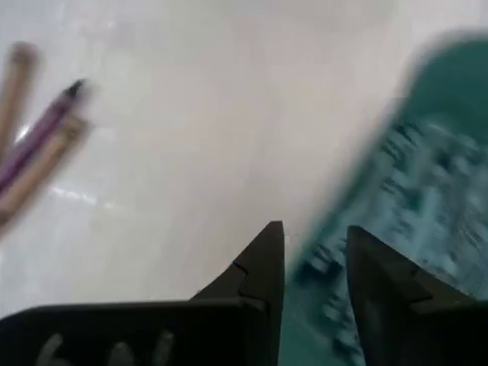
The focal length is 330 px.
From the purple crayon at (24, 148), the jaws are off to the right as seen in the photo.
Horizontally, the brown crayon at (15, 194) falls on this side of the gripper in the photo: left
